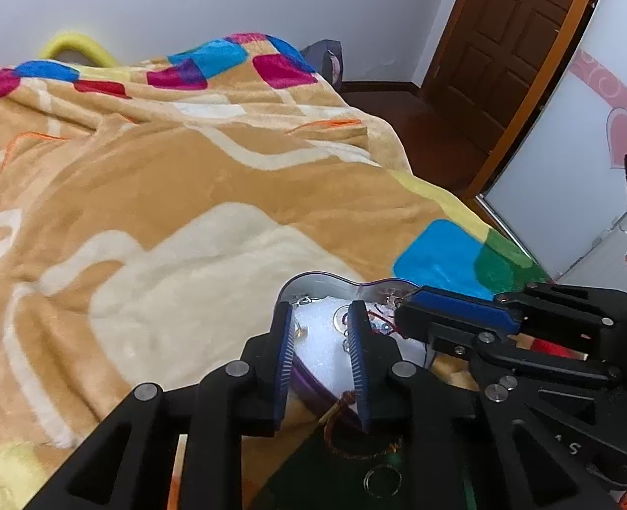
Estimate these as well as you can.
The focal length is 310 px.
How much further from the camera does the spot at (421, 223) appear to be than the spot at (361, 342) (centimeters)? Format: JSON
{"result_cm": 17}
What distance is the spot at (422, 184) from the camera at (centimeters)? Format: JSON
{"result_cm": 31}
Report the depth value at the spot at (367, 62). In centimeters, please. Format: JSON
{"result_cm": 155}
